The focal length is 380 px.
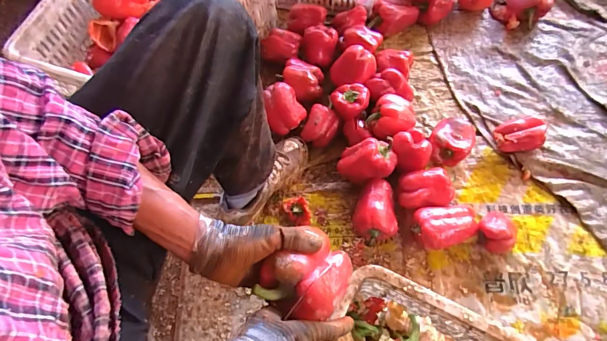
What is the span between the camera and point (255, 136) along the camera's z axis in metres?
0.632

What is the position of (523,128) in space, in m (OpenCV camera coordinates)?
(0.491, -0.093, 0.846)

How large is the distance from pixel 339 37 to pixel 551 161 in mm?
582

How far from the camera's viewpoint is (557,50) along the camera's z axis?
3.270 ft

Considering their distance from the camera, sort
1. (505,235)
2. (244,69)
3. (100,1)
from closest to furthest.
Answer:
(244,69) < (505,235) < (100,1)

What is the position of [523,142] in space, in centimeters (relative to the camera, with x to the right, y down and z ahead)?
(48.6, -6.1, 83.4)

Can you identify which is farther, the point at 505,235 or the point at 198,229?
the point at 505,235

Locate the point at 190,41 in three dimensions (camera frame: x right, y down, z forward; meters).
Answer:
(-0.124, -0.142, 0.417)

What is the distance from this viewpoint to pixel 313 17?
101.0cm

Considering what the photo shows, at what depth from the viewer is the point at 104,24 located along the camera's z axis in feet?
2.810

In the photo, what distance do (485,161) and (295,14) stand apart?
61.3cm

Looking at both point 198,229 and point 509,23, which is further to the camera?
point 509,23

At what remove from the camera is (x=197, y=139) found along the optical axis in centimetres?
43.9

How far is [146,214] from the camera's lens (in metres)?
0.390

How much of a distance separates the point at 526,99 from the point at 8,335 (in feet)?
3.458

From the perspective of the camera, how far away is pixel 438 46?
1.009 metres

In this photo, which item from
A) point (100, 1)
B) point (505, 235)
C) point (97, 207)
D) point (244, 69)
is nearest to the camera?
point (97, 207)

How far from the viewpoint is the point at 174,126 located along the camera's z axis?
425mm

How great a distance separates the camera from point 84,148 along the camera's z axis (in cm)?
36.7

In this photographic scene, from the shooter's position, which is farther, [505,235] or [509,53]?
[509,53]

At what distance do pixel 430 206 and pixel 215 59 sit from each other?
547 mm

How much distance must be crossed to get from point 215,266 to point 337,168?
477 millimetres
